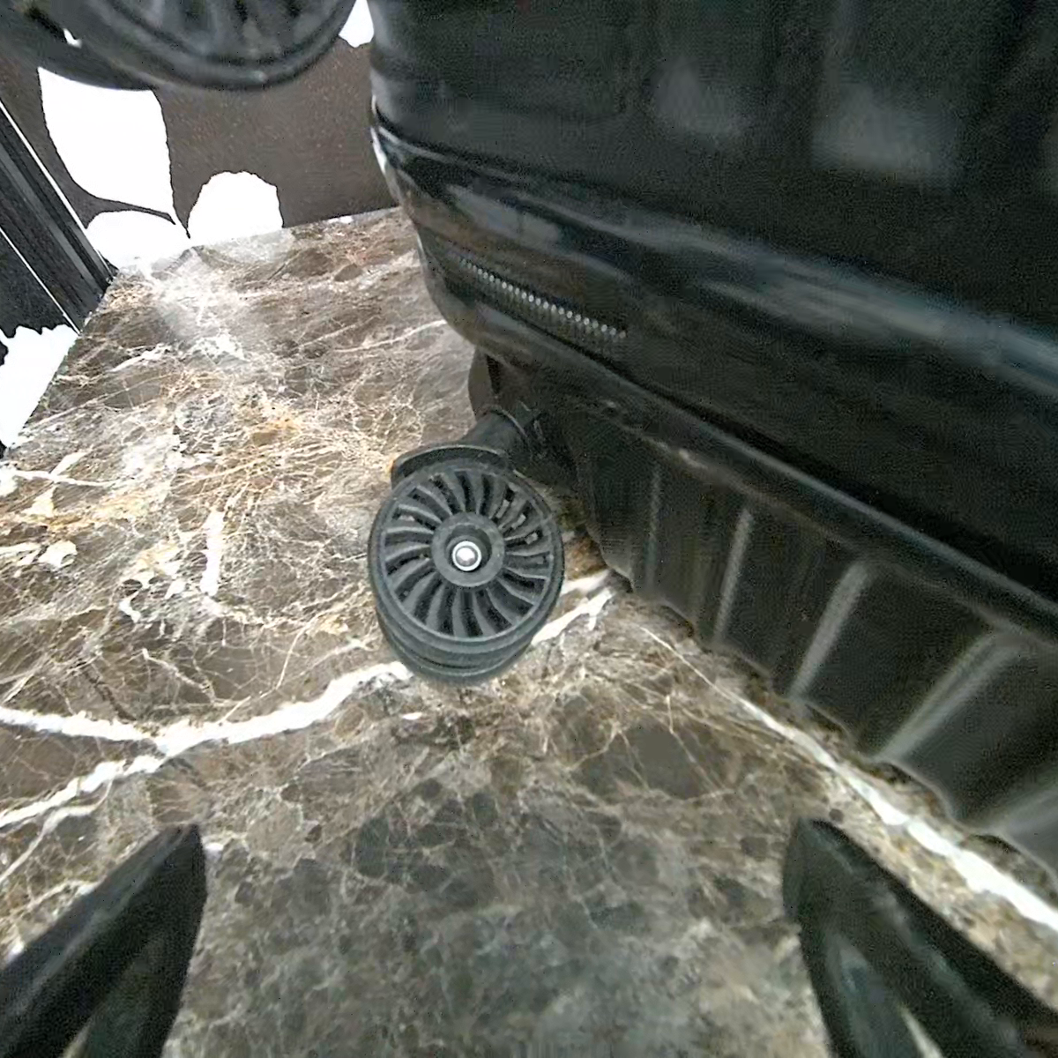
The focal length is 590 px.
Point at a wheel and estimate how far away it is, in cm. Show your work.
Location: (463, 548)
Edges: (373, 589), (562, 549)
Apparent size = √((562 - 373)² + (589 - 549)²) = 193 px
Actual size ≈ 5.1 cm
Distance from the camera = focal length · actual size / apparent size = 590 · 5.1 / 193 = 15.6 cm
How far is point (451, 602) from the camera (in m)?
0.156
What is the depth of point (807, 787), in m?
0.151
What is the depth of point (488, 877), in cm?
15.0
